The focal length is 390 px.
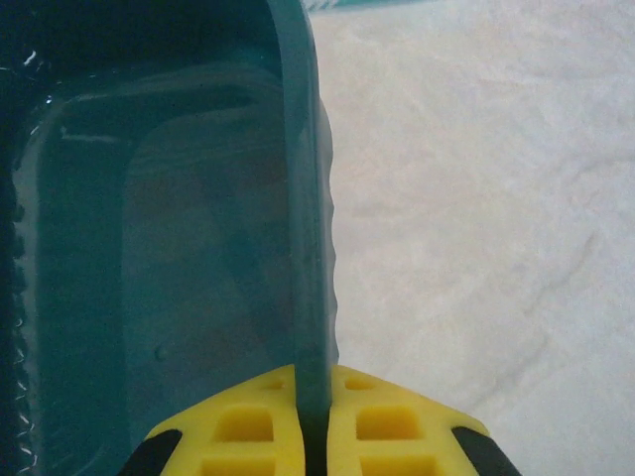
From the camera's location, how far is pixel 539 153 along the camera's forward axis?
1.057 feet

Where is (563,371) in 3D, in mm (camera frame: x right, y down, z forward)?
(180, 94, 276)

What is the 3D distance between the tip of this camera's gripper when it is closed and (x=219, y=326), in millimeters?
84

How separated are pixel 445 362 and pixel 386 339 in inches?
1.75

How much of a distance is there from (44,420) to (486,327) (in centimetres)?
26.8

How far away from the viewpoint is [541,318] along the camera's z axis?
0.28 m

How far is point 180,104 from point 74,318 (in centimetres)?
10.9

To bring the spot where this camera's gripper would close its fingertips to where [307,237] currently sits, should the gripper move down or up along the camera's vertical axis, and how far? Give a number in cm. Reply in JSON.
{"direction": "up", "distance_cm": 3.6}

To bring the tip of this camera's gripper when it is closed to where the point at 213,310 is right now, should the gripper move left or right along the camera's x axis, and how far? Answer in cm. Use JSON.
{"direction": "left", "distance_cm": 4.3}

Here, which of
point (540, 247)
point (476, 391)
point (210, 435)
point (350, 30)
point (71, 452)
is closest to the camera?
point (210, 435)

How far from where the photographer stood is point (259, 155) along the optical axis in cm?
17.1

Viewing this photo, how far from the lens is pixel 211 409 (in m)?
0.07

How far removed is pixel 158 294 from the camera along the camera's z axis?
0.17 metres

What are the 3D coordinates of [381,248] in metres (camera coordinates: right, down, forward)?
(0.051, 0.007, 0.285)

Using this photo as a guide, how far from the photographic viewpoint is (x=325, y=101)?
1.028ft

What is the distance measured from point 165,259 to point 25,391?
90 mm

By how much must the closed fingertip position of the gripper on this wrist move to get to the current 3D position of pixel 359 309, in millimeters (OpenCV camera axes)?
(33, 14, 179)

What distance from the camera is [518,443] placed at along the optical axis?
25.9cm

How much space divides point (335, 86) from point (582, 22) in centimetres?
25.6

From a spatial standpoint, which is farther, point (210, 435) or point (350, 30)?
point (350, 30)

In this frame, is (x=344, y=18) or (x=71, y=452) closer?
(x=71, y=452)

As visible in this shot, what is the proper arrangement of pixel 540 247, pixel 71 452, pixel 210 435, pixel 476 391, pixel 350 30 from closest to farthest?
1. pixel 210 435
2. pixel 71 452
3. pixel 476 391
4. pixel 540 247
5. pixel 350 30

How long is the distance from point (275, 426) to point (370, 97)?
0.982 feet

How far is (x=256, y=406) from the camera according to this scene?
0.231 feet

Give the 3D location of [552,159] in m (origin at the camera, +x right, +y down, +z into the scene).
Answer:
(0.201, -0.067, 0.322)

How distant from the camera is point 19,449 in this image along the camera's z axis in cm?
17.3

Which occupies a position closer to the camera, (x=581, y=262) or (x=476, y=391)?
(x=476, y=391)
